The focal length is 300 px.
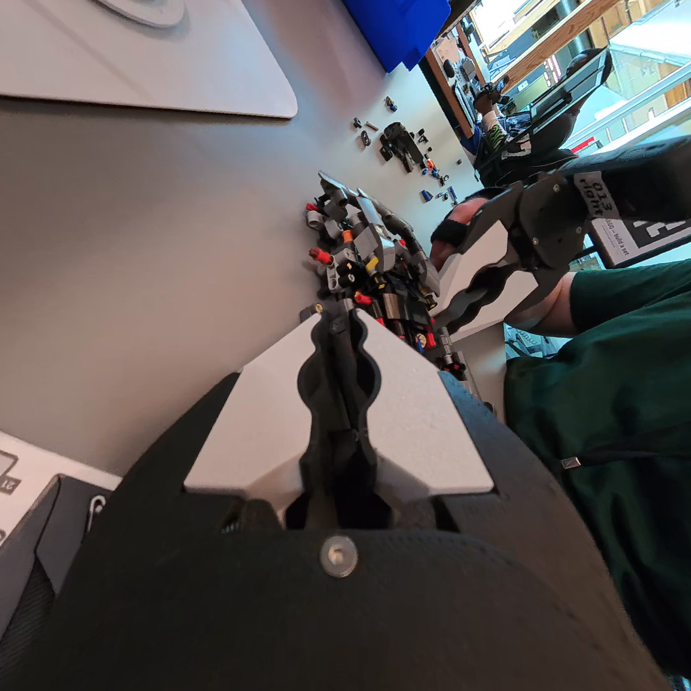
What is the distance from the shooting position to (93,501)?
9.1 centimetres

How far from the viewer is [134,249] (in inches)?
4.81

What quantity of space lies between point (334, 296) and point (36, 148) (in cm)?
13.9

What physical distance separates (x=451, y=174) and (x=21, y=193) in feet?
2.04

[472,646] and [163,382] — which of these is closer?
[472,646]

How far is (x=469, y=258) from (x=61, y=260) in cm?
23.3

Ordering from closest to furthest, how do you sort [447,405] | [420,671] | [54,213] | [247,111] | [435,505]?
[420,671]
[435,505]
[447,405]
[54,213]
[247,111]

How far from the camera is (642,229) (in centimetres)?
98.1

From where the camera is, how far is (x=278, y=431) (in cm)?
7.5

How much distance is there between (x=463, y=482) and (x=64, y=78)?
0.660 feet

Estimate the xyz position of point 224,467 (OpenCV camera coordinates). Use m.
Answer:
(-0.027, 0.027, 0.067)

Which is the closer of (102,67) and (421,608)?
(421,608)

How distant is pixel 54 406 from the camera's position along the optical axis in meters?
0.09

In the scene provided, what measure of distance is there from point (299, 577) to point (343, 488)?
3.96 inches

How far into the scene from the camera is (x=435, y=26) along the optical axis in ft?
1.34

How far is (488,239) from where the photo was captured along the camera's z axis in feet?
0.76

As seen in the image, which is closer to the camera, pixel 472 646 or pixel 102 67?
pixel 472 646

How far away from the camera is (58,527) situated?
8.4 centimetres

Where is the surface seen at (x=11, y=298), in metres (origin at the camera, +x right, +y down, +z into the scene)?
(-0.103, -0.015, 0.092)

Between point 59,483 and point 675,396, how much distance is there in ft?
1.52

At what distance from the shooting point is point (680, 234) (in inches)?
36.10

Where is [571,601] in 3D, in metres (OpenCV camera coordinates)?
(0.035, 0.040, 0.048)

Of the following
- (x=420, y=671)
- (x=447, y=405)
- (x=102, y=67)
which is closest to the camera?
(x=420, y=671)
